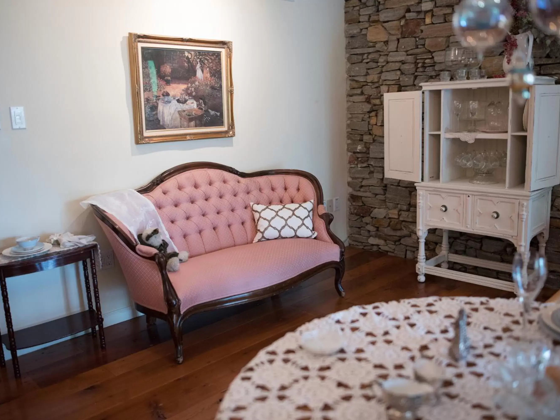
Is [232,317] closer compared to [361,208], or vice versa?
[232,317]

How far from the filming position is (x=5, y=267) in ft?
8.44

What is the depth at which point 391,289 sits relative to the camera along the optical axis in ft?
12.3

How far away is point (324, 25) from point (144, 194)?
87.3 inches

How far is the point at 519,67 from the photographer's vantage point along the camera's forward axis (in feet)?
3.93

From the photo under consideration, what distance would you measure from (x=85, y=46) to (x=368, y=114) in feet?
7.87

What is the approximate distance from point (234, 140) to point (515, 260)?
2853 mm

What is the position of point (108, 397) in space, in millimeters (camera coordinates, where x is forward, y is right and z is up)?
(2477, -811, -886)

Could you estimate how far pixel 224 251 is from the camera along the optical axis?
3374mm

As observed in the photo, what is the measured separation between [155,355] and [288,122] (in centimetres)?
220

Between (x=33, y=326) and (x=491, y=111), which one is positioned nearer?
(x=33, y=326)

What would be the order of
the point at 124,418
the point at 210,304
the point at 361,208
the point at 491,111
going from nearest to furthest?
the point at 124,418, the point at 210,304, the point at 491,111, the point at 361,208

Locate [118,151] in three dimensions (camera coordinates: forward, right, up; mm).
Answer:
(3297, -1016, 371)

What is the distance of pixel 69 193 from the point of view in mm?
3105

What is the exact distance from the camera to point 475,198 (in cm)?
349

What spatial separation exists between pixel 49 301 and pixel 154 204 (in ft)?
2.73

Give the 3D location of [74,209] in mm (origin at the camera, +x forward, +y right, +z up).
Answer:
(3134, -1233, 3)

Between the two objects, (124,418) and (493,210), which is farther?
(493,210)

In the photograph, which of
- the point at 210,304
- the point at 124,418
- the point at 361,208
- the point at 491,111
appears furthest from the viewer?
the point at 361,208

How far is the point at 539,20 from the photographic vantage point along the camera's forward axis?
1346 mm

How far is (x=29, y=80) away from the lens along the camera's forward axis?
289cm

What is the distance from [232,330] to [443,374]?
2.11 m

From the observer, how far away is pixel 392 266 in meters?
4.27
